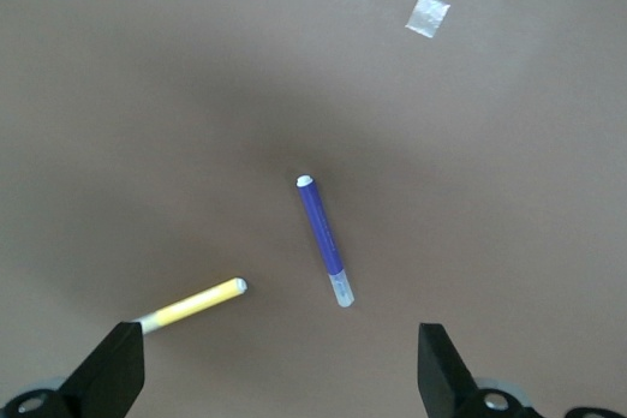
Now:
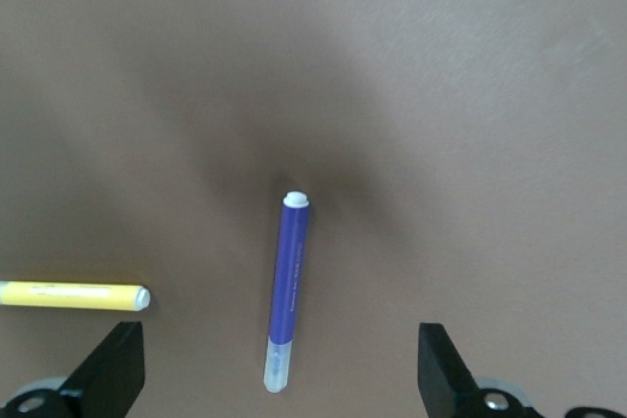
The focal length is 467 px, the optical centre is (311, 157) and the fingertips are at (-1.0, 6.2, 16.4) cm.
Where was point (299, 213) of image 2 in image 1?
[309, 188]
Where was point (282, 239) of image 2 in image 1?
[307, 207]
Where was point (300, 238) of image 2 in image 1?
[317, 203]
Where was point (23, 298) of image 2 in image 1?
[170, 317]
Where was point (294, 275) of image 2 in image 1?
[325, 227]
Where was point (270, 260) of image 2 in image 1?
[307, 225]
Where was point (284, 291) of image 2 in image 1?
[323, 239]
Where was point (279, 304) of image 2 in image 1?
[323, 249]
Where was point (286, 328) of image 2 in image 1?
[335, 262]
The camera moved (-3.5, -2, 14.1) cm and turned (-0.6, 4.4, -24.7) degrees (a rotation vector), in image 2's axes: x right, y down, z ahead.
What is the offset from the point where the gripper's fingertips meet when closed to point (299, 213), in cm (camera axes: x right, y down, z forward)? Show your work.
In image 1: (309, 188)
Lens distortion: small
With the camera's turn undone = (309, 188) rotated by (0.6, -4.4, 24.7) degrees = (262, 172)
Shift in y = 172 - 213 = -41 px
Pixels from centre = 172 - 157 = 15 px
Depth = (focal length * move down - pixels from centre * move ahead) / shift = (467 * (-2) - 15 * 14.1) / (-41) = (-934 - 211.5) / (-41) = -1145.5 / (-41) = 27.9 cm
Right of the camera = (x - centre x) * depth / focal length = (299 - 311) * 27.9 / 467 = -0.7 cm
Down from the camera = (y - centre y) * depth / focal length = (213 - 157) * 27.9 / 467 = 3.3 cm
Offset = (right, down, depth) - fingertips = (-0.7, 3.3, 27.9) - (-1.0, 6.2, 16.4) = (0.3, -2.9, 11.5) cm
If I closed now, would that point be between the fingertips? no
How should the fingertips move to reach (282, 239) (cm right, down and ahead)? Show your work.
In image 1: (307, 207)
Lens distortion: small
With the camera's turn undone = (307, 207) rotated by (0.6, -4.4, 24.7) degrees = (253, 189)
Shift in y = 189 - 239 = -50 px
Pixels from centre = 189 - 157 = 32 px
Depth = (focal length * move down - pixels from centre * move ahead) / shift = (467 * (-2) - 32 * 14.1) / (-50) = (-934 - 451.2) / (-50) = -1385.2 / (-50) = 27.7 cm
Right of the camera = (x - centre x) * depth / focal length = (282 - 311) * 27.7 / 467 = -1.7 cm
Down from the camera = (y - centre y) * depth / focal length = (239 - 157) * 27.7 / 467 = 4.9 cm
Offset = (right, down, depth) - fingertips = (-1.7, 4.9, 27.7) - (-1.0, 6.2, 16.4) = (-0.7, -1.3, 11.3) cm
If I closed now, would that point be between the fingertips? no
